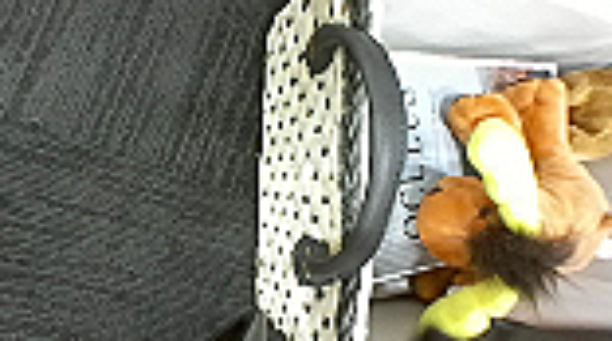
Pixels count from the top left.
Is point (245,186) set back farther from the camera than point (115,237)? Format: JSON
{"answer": true}

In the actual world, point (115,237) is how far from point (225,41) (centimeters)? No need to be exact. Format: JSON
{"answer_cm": 20}

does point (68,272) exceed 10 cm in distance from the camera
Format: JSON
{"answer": true}

